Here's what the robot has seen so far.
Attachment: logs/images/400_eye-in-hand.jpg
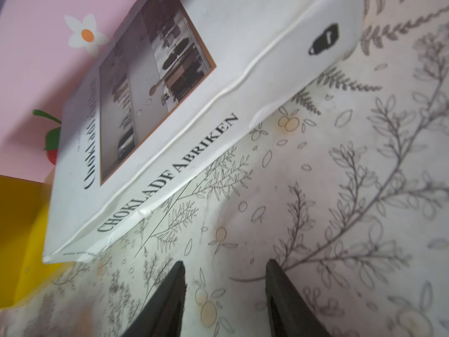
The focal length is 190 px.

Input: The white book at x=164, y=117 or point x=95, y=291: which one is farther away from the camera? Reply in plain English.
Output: Of the pair the white book at x=164, y=117 and point x=95, y=291, the one farther out is point x=95, y=291.
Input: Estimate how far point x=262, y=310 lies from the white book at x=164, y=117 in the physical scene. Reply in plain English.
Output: Taking depth into account, the white book at x=164, y=117 and point x=262, y=310 are 11.4 cm apart.
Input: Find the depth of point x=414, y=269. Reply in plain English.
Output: The depth at point x=414, y=269 is 7.3 cm.
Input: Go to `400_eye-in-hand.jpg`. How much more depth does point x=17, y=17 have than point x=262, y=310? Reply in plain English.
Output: Compared with point x=262, y=310, point x=17, y=17 is farther from the lens by 18.7 cm.
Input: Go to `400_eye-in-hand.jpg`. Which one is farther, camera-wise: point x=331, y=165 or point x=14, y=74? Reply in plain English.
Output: As for point x=331, y=165 and point x=14, y=74, the farther away is point x=14, y=74.
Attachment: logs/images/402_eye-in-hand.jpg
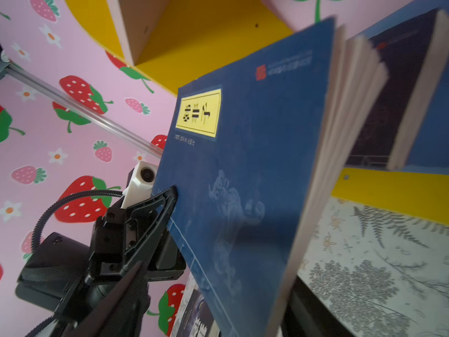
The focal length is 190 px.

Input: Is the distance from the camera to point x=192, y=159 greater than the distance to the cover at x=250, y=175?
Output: yes
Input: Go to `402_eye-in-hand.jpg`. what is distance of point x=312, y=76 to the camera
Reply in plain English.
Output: The distance from the camera to point x=312, y=76 is 7.7 cm.
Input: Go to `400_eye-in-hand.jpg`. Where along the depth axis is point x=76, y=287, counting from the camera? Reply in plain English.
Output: Relative to the camera, point x=76, y=287 sits at a depth of 21.8 cm.
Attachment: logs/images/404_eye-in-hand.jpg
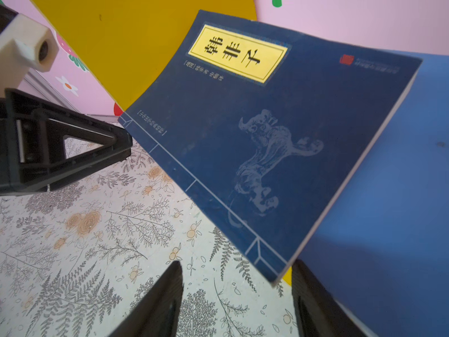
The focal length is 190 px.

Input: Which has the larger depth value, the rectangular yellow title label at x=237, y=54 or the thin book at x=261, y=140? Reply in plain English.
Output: Of the rectangular yellow title label at x=237, y=54 and the thin book at x=261, y=140, the more distant from the viewpoint is the rectangular yellow title label.
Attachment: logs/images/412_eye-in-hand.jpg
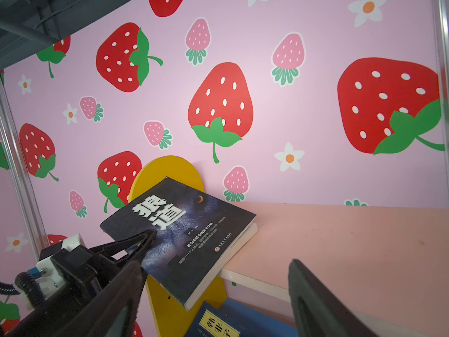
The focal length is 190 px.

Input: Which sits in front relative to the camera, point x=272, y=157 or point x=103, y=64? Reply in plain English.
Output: Of the two, point x=272, y=157 and point x=103, y=64, the one nearest the camera is point x=272, y=157.
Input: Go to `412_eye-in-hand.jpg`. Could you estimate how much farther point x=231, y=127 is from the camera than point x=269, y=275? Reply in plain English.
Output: From the camera, point x=231, y=127 is more distant than point x=269, y=275 by 27.4 cm.
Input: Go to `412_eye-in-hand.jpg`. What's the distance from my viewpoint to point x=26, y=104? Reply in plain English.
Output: As far as I can tell, point x=26, y=104 is 62.7 cm from the camera.
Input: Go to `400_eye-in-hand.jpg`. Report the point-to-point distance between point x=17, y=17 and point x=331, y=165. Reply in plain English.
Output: Point x=331, y=165 lies at a distance from point x=17, y=17 of about 47.1 cm.
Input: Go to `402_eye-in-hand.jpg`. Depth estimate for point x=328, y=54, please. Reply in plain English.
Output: From the lens, point x=328, y=54 is about 7.3 cm away.
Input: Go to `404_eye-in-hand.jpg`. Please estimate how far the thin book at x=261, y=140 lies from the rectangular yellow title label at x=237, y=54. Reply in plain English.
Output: The distance separating the thin book at x=261, y=140 and the rectangular yellow title label at x=237, y=54 is roughly 7.7 cm.
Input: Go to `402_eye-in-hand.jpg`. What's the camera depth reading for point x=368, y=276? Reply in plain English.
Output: The range from the camera to point x=368, y=276 is 27.8 cm.
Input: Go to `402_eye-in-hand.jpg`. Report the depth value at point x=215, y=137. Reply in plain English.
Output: The camera's distance to point x=215, y=137 comes out to 13.8 cm.
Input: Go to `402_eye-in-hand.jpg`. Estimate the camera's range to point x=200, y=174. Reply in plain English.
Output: The distance from the camera to point x=200, y=174 is 14.6 cm.
